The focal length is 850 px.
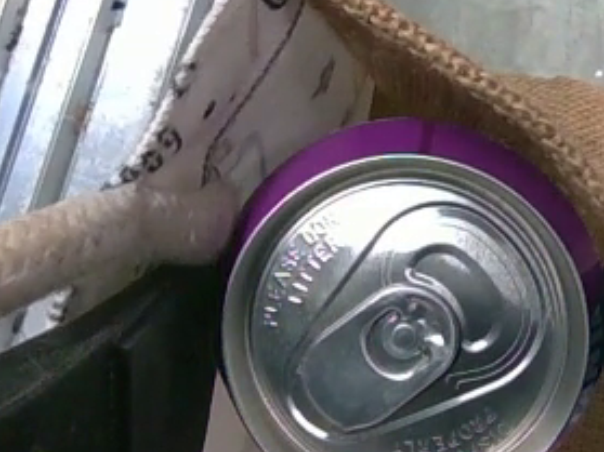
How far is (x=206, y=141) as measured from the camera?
0.411 feet

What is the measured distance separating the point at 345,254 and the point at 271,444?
0.03m

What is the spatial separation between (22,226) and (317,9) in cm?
5.5

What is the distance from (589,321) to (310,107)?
0.06 metres

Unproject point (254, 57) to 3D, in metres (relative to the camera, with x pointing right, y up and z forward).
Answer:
(-0.007, 0.025, 0.127)

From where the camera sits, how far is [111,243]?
0.11m

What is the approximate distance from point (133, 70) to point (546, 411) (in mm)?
200

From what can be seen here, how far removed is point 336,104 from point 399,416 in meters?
0.06

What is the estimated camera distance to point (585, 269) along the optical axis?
0.12 meters

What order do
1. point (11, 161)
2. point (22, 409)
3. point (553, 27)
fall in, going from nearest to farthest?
1. point (22, 409)
2. point (553, 27)
3. point (11, 161)

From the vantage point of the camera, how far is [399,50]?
124 millimetres

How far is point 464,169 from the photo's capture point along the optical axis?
4.80 inches

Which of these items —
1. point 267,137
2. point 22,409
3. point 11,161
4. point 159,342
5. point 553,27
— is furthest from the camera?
point 11,161

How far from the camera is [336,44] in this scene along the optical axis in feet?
0.47

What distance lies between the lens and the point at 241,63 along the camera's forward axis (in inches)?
4.89

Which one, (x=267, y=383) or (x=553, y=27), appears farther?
(x=553, y=27)

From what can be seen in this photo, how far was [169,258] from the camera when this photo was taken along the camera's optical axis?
0.411 ft

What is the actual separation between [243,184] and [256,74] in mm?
18

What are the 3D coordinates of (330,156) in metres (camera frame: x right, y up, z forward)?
(0.004, 0.010, 0.127)

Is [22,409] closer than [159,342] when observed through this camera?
Yes

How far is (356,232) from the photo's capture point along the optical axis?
126 millimetres

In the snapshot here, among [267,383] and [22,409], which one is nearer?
[22,409]

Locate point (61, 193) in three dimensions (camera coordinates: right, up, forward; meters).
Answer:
(-0.076, 0.011, 0.289)
